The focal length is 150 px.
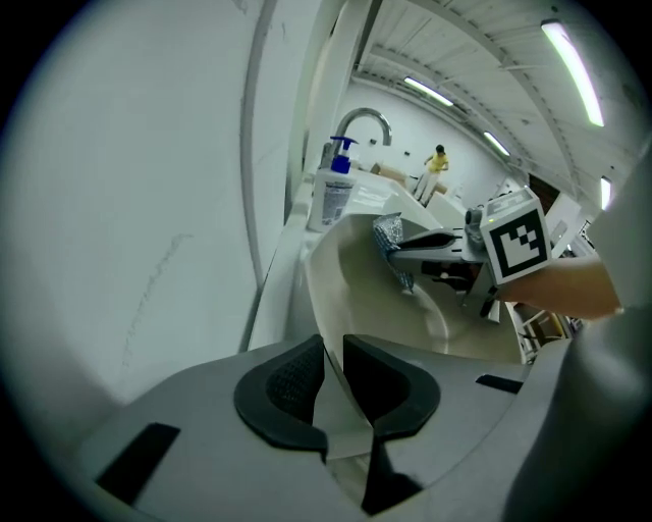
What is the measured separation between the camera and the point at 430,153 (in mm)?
3321

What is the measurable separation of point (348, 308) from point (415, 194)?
427.2 cm

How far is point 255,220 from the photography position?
0.10 meters

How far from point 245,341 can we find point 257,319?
2.4 centimetres

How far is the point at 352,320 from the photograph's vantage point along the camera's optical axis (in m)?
0.18

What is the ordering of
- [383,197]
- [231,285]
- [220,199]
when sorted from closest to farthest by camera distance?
1. [220,199]
2. [231,285]
3. [383,197]

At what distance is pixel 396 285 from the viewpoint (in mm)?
242

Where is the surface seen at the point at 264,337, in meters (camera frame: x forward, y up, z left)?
(0.115, -0.064, 0.053)

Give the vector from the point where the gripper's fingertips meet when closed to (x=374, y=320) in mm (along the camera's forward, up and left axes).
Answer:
(83, -26, -53)

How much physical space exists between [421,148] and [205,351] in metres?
5.18

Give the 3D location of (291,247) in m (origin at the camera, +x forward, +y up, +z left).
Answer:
(0.196, 0.018, 0.047)

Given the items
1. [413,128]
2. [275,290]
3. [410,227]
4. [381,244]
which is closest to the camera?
[275,290]

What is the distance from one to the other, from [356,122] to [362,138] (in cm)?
41.5

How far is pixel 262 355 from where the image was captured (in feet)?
0.22

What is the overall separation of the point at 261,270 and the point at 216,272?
6.4 centimetres

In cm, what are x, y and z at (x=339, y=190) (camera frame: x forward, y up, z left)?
(24.2, 11.7, -1.9)

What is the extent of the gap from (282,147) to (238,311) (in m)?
0.15

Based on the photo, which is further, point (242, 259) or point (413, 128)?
point (413, 128)

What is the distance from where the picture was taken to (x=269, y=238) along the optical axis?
0.15 meters

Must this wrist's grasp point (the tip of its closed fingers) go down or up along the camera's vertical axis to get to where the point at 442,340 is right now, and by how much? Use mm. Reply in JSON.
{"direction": "down", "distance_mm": 70}

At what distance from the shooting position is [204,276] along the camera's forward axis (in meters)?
0.06

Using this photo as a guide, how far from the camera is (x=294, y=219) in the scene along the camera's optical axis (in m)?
0.24

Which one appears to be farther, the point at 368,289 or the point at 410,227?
the point at 410,227

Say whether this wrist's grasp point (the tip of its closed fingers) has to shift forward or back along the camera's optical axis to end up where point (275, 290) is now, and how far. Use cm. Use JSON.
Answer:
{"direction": "forward", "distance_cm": 3.8}

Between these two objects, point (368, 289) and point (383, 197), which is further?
point (383, 197)

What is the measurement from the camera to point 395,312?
0.676ft

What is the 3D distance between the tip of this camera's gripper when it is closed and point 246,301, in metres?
0.08
